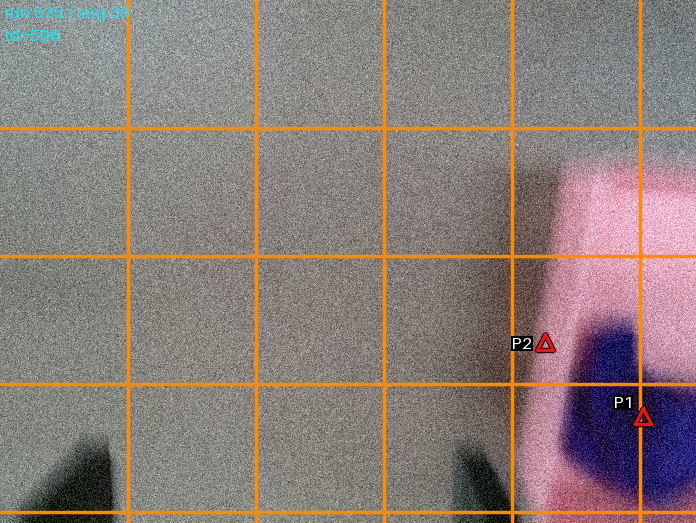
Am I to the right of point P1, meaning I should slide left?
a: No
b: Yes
a: No
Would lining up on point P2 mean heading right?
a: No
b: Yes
b: Yes
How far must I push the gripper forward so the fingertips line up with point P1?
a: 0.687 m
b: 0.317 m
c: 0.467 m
b: 0.317 m
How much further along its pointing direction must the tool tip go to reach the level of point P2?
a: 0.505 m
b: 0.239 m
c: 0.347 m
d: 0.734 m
c: 0.347 m
